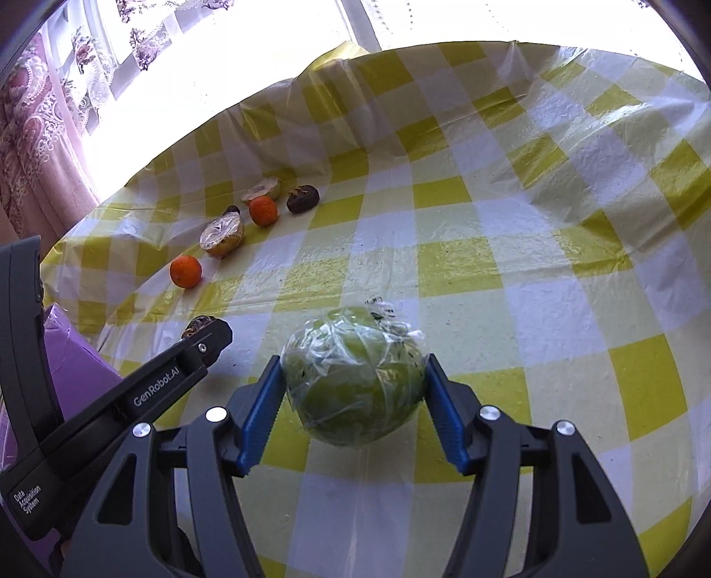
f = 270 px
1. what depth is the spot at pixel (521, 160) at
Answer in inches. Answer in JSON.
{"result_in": 8.5}
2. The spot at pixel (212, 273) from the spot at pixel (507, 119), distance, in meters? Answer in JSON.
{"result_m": 0.401}
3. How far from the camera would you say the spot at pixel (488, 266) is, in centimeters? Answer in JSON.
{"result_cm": 17.4}
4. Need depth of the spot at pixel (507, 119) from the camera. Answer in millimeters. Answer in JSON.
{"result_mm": 241}
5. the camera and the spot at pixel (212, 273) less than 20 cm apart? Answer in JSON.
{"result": false}
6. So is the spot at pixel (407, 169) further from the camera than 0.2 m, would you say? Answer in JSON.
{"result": true}
